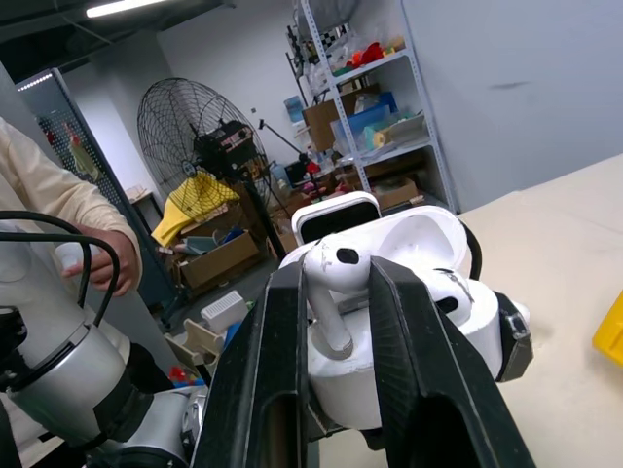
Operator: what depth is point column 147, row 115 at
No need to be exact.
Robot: ~1.18m
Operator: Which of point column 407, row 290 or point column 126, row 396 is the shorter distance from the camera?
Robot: Point column 407, row 290
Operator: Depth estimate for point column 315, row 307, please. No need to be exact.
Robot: ~0.10m
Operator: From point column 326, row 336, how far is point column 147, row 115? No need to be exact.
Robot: ~1.25m
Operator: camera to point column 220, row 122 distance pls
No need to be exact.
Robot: ~1.16m
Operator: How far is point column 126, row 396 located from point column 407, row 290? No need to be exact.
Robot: ~0.28m
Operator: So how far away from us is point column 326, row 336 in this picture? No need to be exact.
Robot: ~0.11m
